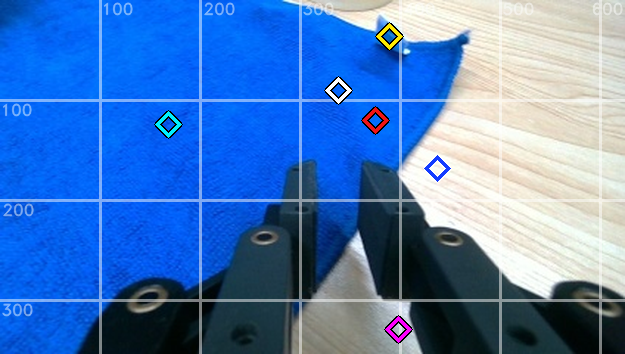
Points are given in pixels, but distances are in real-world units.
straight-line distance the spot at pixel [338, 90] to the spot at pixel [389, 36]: 48 mm
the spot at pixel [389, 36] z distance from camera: 177 mm
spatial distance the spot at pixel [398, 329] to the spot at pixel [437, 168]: 70 mm
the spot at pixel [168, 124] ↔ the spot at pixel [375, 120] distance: 97 mm
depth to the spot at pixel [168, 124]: 151 mm
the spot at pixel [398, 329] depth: 113 mm
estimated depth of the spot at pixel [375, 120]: 149 mm
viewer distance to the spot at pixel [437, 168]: 144 mm
